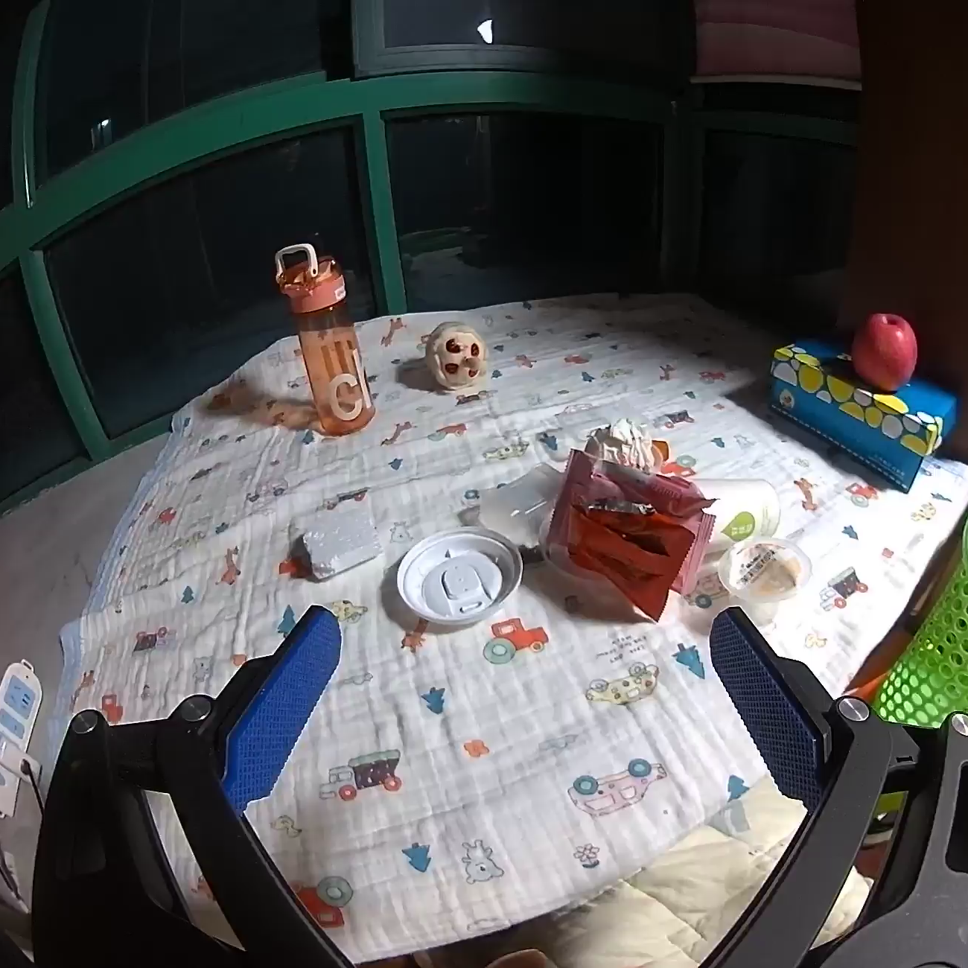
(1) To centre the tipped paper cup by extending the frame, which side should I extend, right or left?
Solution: right
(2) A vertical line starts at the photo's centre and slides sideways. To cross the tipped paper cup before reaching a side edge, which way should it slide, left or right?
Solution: right
